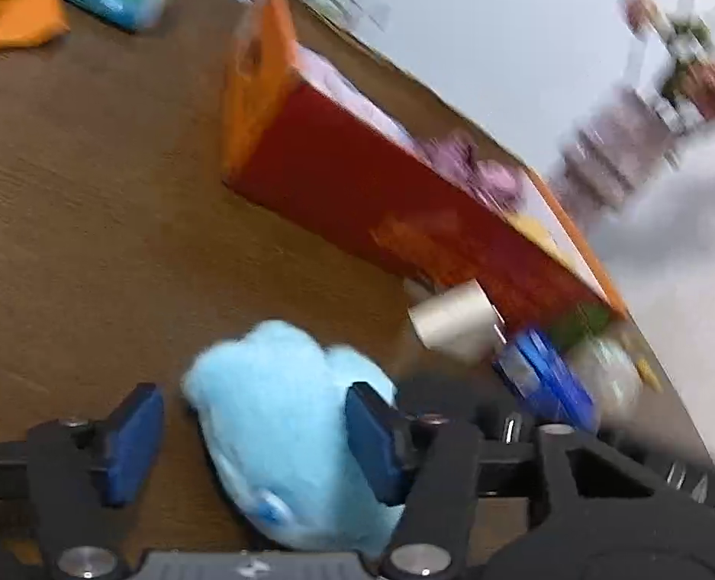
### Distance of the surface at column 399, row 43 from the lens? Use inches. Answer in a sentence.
Looking through the camera, the surface at column 399, row 43 is about 67.6 in away.

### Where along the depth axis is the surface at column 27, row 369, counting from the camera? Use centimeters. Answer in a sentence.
The camera is separated from the surface at column 27, row 369 by 14.1 cm.

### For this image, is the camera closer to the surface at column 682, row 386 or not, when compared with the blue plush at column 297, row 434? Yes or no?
no

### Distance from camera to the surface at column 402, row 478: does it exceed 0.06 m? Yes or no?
yes

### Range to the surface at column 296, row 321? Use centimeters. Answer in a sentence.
Measured from the camera, the surface at column 296, row 321 is 24.6 cm away.

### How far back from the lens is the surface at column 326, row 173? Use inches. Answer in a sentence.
From where the picture was taken, the surface at column 326, row 173 is about 11.1 in away.

